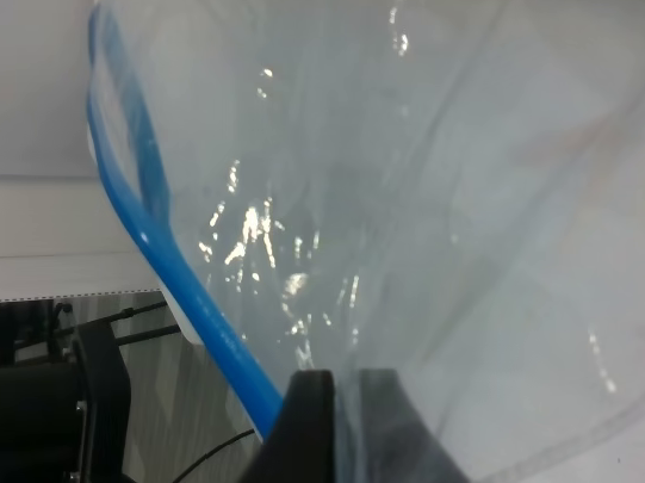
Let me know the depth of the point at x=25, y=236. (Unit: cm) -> 155.3 cm.
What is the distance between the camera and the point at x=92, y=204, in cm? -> 156.3 cm.
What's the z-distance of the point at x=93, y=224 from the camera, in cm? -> 159.4 cm.
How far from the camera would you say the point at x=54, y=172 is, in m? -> 0.947 m.
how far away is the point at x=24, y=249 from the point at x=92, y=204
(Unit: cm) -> 17.7 cm.
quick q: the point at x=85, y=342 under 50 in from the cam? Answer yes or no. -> Yes.
